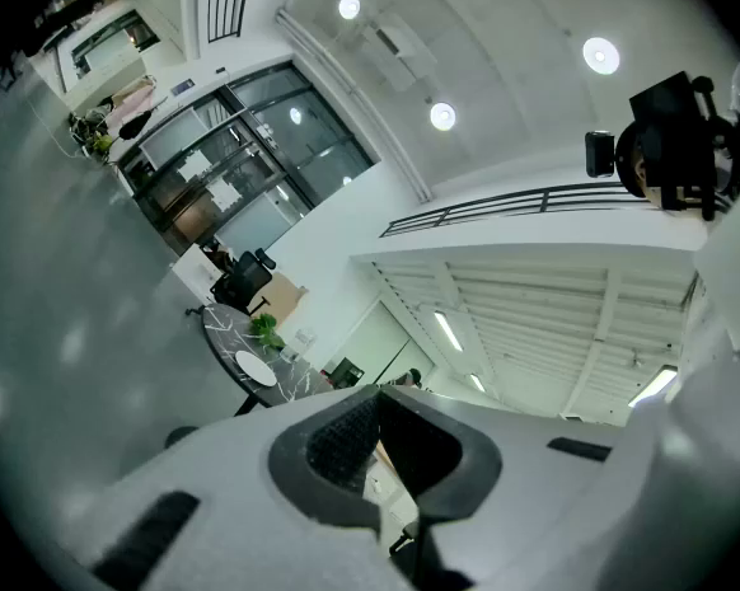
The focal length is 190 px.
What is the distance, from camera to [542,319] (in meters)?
1.928

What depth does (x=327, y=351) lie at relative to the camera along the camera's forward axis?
391.3 centimetres

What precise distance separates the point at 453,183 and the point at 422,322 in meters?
3.347

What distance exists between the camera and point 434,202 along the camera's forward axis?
4073 millimetres

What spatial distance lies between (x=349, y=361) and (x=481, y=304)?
276.6 centimetres

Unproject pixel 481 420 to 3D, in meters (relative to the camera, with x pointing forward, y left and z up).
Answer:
(0.063, -0.045, -0.051)

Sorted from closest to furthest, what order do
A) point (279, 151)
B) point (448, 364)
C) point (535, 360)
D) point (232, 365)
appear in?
1. point (232, 365)
2. point (535, 360)
3. point (279, 151)
4. point (448, 364)

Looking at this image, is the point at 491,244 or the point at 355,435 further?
the point at 491,244

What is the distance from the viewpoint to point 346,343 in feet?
14.040

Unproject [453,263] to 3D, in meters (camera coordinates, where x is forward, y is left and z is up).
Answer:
(2.492, -1.148, 0.439)

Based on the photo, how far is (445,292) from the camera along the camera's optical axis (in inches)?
108.28

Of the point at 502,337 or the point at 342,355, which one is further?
the point at 342,355

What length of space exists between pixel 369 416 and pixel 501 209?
116.00 inches

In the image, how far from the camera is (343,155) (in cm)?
386.2

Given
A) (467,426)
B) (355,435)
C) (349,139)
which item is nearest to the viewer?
(467,426)

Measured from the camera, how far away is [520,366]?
9.611 feet

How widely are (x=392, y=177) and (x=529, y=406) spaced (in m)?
6.761

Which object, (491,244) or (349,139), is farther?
(349,139)

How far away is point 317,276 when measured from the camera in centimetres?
364.6

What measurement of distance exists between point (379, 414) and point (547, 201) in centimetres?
287.9

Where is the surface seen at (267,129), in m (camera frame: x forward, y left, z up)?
(2.897, 2.115, 3.376)

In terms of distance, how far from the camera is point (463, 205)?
2823 millimetres

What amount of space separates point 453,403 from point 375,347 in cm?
481.1
